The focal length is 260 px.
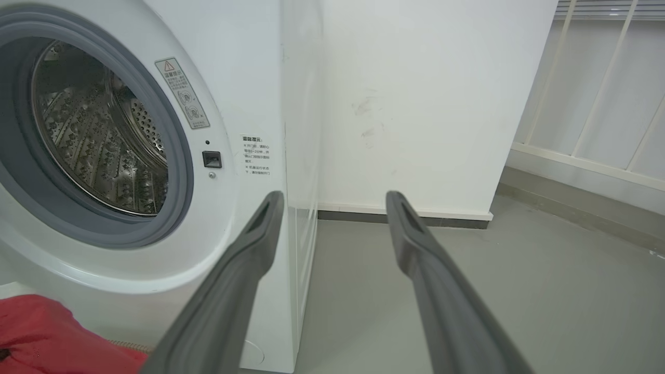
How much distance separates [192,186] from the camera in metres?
0.356

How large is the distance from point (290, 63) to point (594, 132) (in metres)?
1.628

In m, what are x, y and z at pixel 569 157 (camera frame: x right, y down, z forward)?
(1.230, -0.140, 1.276)

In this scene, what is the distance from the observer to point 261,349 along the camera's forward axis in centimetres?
48.9

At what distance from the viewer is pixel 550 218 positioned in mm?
1154

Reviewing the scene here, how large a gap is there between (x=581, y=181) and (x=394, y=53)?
1344 mm

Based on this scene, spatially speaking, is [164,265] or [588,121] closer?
[164,265]

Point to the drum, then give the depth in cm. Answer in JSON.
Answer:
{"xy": [99, 140], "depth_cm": 50.2}

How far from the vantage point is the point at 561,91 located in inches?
48.29

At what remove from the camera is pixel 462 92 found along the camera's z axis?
83.8cm

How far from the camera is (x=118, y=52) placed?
11.01 inches

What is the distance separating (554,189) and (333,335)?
142.1 centimetres

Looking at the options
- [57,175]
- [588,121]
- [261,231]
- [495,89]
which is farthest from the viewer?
[588,121]

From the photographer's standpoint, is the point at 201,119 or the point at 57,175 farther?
the point at 57,175

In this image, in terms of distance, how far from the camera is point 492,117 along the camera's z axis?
0.864m

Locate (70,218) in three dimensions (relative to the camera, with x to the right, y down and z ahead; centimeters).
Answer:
(-43.7, 5.9, 41.5)

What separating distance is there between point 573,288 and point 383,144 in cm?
77.2

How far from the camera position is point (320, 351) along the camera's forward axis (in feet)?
1.935
